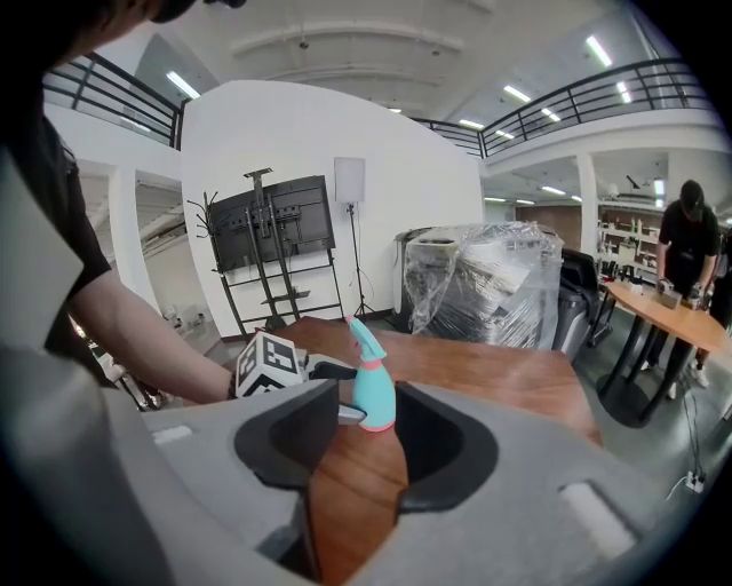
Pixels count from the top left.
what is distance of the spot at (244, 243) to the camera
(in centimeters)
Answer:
128.0
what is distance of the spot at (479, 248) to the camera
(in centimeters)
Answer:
46.3
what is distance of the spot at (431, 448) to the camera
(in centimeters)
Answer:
6.5
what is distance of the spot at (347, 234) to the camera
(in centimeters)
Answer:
159.1
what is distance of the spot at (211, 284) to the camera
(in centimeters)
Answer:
153.2
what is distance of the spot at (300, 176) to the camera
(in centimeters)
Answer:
133.7
